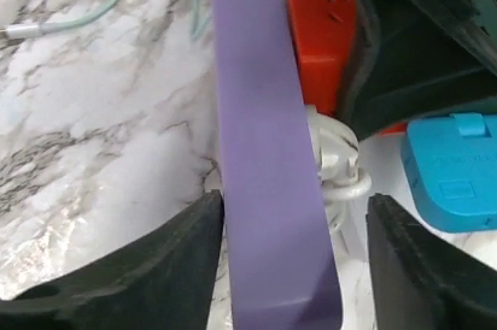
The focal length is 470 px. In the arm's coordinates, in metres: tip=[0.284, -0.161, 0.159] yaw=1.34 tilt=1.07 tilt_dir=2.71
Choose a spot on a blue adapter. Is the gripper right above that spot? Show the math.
Blue adapter: pixel (483, 172)
Spot straight below the gripper: (299, 207)
Gap right in the picture ≈ 0.088 m
Gap up in the picture ≈ 0.015 m
Picture right, in the arm's axes = (cos(yaw), sin(yaw)) = (cos(1.34), sin(1.34)) = (0.229, 0.973)
Picture up, in the arm's axes = (-sin(yaw), cos(yaw)) = (-0.973, 0.229)
Move = gap right · picture right + gap up · picture up = 0.088 · (0.229, 0.973) + 0.015 · (-0.973, 0.229) = (0.006, 0.089) m
Goal = tip + move = (0.284, -0.161) + (0.006, 0.089) = (0.290, -0.072) m
Distance to move = √(0.006² + 0.089²) = 0.089 m
Lined up (within 0.02 m)? 0.089 ≥ 0.02, so no
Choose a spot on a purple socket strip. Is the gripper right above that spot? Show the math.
Purple socket strip: pixel (285, 287)
Spot straight below the gripper: (299, 207)
Gap right in the picture ≈ -0.007 m
Gap up in the picture ≈ -0.023 m
Picture right, in the arm's axes = (cos(yaw), sin(yaw)) = (cos(1.34), sin(1.34)) = (0.229, 0.973)
Picture up, in the arm's axes = (-sin(yaw), cos(yaw)) = (-0.973, 0.229)
Move = gap right · picture right + gap up · picture up = -0.007 · (0.229, 0.973) + (-0.023) · (-0.973, 0.229) = (0.021, -0.012) m
Goal = tip + move = (0.284, -0.161) + (0.021, -0.012) = (0.305, -0.173) m
Distance to move = √(0.021² + (-0.012)²) = 0.024 m
Lined up (within 0.02 m)? 0.024 ≥ 0.02, so no
